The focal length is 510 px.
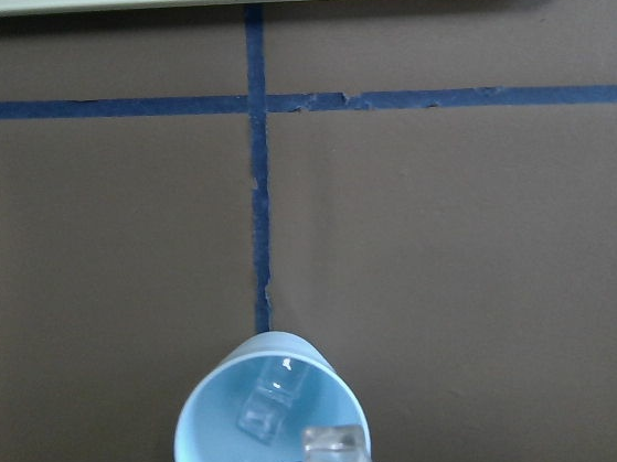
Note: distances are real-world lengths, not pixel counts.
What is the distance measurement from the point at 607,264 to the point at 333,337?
0.16 m

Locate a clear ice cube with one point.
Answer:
[267,405]

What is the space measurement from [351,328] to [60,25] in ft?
0.76

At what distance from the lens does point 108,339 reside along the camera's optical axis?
0.28m

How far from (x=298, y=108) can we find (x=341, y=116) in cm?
2.4

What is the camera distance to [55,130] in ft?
0.91

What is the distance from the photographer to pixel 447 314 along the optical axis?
0.29m

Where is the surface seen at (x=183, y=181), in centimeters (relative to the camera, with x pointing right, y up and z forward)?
(-6.9, 2.8, 28.1)

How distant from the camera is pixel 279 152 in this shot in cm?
28.2

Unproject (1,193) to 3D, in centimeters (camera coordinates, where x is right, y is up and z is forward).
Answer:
(-17.0, 2.1, 27.8)

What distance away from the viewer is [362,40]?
281 mm

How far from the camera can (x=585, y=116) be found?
286mm

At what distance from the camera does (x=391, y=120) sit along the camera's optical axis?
283mm

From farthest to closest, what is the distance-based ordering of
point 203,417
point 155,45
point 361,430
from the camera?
point 155,45, point 203,417, point 361,430

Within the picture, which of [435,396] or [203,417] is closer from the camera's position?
[203,417]

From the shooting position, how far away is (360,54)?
281 millimetres

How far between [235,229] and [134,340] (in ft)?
0.27

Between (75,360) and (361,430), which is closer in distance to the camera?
(361,430)
